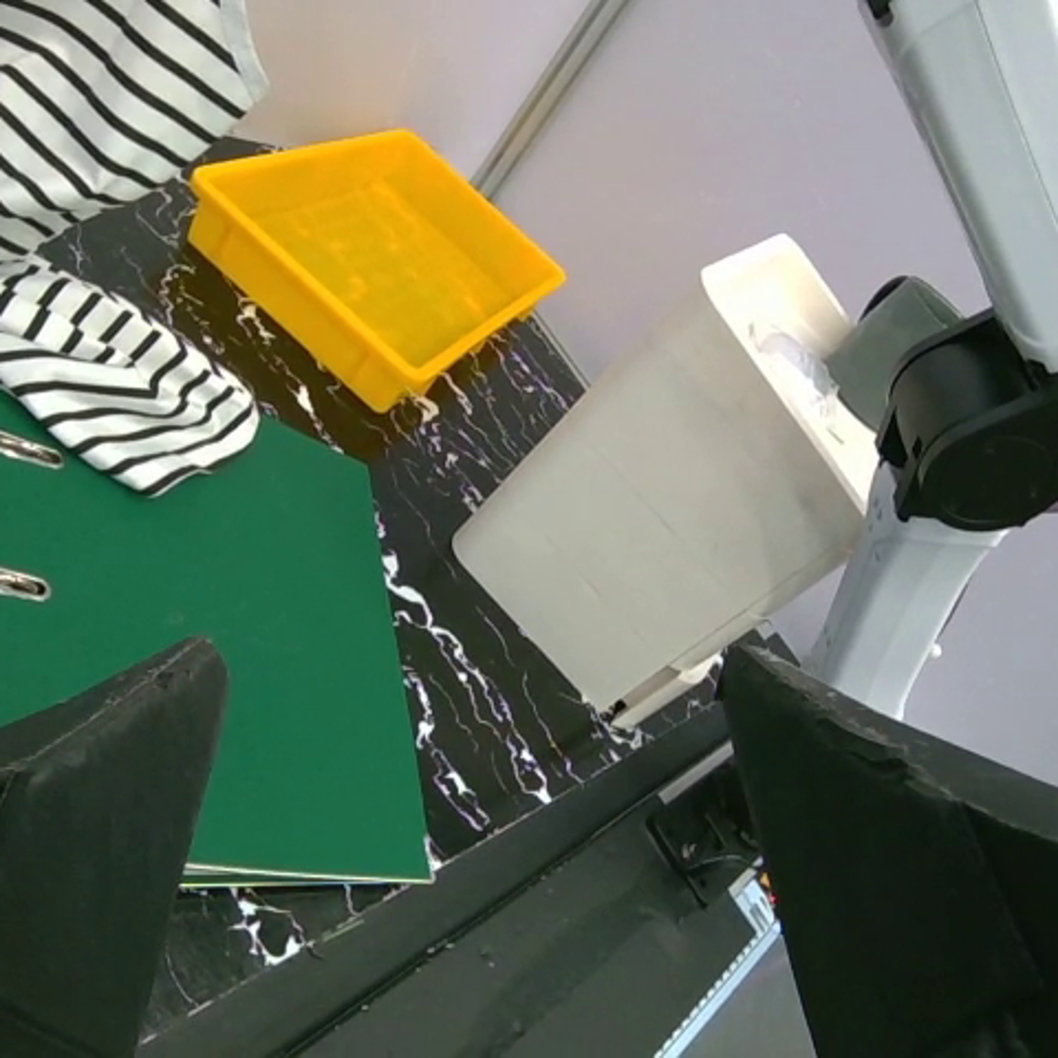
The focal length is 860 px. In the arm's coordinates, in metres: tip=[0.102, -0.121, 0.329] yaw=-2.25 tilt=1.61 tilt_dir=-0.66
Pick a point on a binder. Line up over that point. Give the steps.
Binder: pixel (47, 578)
Spot straight below the gripper: (46, 1032)
Offset right in the image ≈ -0.070 m
Offset up in the image ≈ 0.168 m
Image right, in the arm's axes = (cos(yaw), sin(yaw)) = (cos(-2.25), sin(-2.25)) = (-0.628, -0.778)
Image up, in the arm's axes = (-sin(yaw), cos(yaw)) = (0.778, -0.628)
Move = offset right · image right + offset up · image up = -0.070 · (-0.628, -0.778) + 0.168 · (0.778, -0.628) = (0.175, -0.051) m
Target = tip + move = (0.102, -0.121) + (0.175, -0.051) = (0.277, -0.172) m
Length of the move = √(0.175² + (-0.051)²) = 0.182 m
Lined up before the move (within 0.02 m)? 0.182 ≥ 0.02, so no
